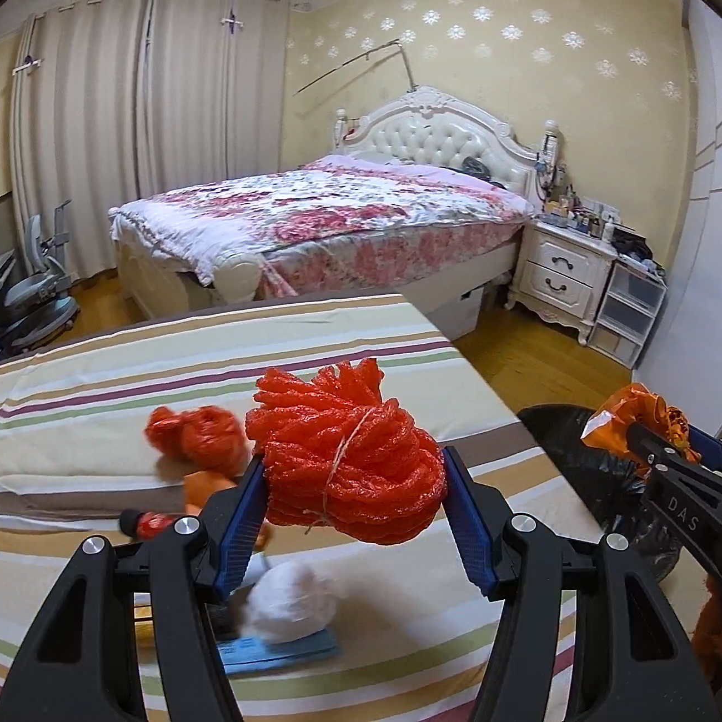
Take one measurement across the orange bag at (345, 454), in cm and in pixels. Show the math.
Actual span ≈ 5.5 cm
Edges: (264, 463), (436, 445)
Apparent span = √((436 - 264)² + (463 - 445)²) = 173 px
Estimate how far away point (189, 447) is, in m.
0.194
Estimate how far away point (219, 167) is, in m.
2.433
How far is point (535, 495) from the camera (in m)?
0.206
